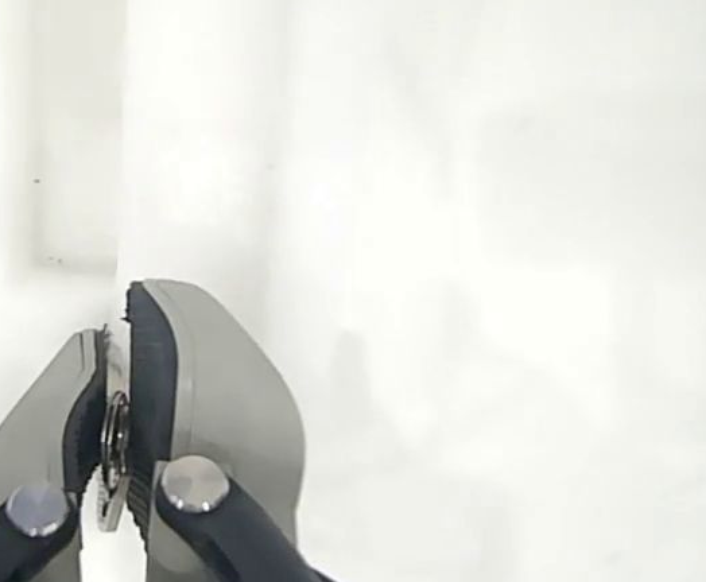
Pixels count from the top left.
With pixel (447, 191) set to zero depth, pixel (565, 473) sits at 3cm.
With pixel (369, 210) set to zero depth, pixel (637, 547) sits at 4cm.
Taking depth into account, pixel (698, 400) and pixel (369, 210) are 10cm apart.
In camera coordinates, pixel (492, 354) has a depth of 18cm.
Judging by eye, pixel (698, 349) is 19cm from the camera.
